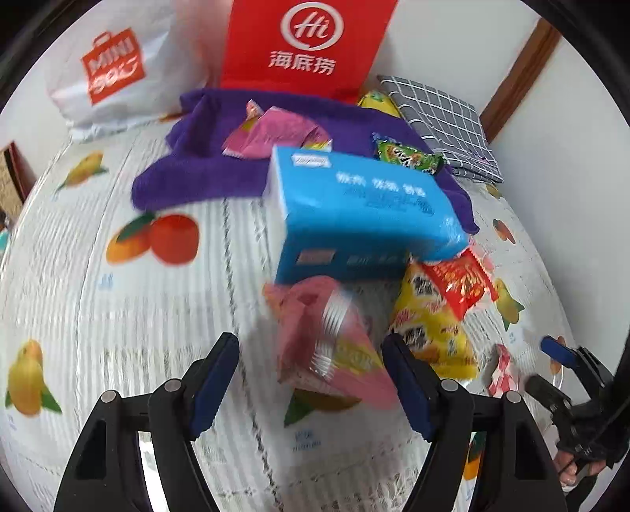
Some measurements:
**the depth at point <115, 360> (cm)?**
About 11.0 centimetres

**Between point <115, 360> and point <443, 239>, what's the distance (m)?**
About 0.243 metres

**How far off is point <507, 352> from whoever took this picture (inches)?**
About 6.6 inches

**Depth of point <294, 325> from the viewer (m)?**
About 0.106 metres

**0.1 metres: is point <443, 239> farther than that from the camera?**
Yes

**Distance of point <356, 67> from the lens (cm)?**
About 26.9 centimetres

